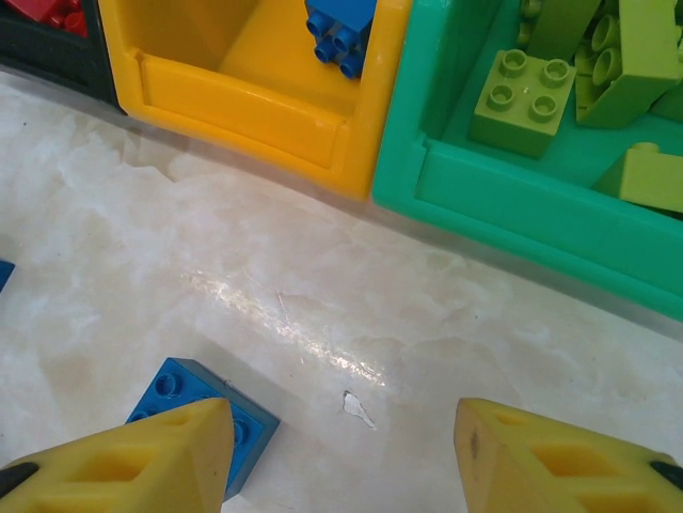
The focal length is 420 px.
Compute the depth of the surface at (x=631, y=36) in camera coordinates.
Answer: 14.6 cm
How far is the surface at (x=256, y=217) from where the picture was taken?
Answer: 19.4 cm
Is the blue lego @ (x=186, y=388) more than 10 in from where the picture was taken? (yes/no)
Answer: No
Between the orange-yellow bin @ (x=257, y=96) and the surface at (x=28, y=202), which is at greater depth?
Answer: The surface at (x=28, y=202)
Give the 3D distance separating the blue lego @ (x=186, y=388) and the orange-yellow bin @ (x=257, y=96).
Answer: 11.2 cm
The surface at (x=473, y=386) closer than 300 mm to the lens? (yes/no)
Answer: Yes
